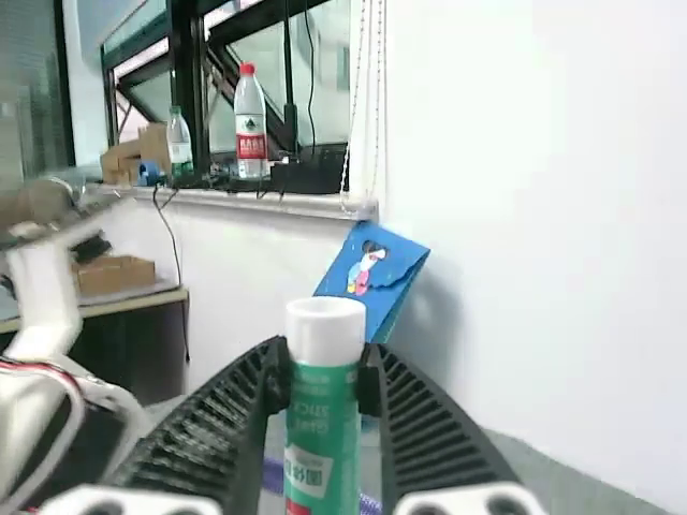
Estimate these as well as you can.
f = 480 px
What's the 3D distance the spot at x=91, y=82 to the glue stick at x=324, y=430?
261.2 centimeters
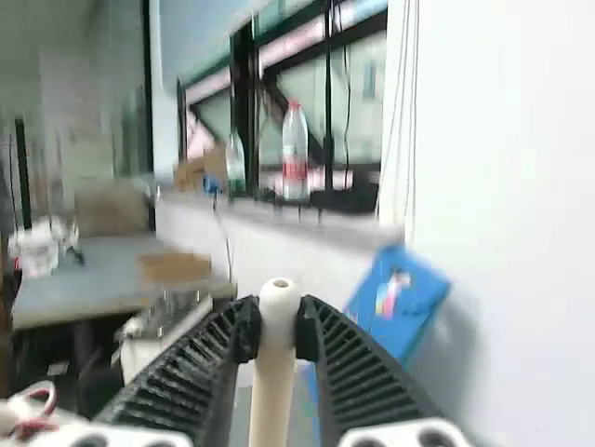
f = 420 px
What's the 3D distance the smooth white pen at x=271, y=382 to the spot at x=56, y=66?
275.4 centimeters
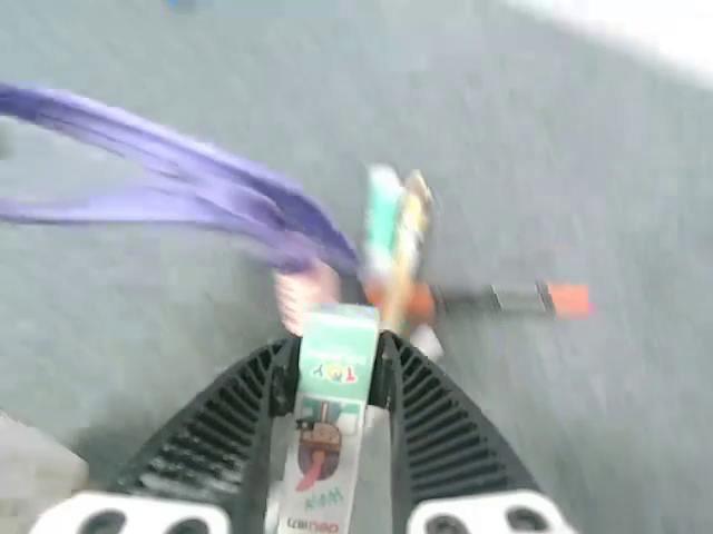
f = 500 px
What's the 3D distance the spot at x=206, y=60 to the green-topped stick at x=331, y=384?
44.3 centimeters
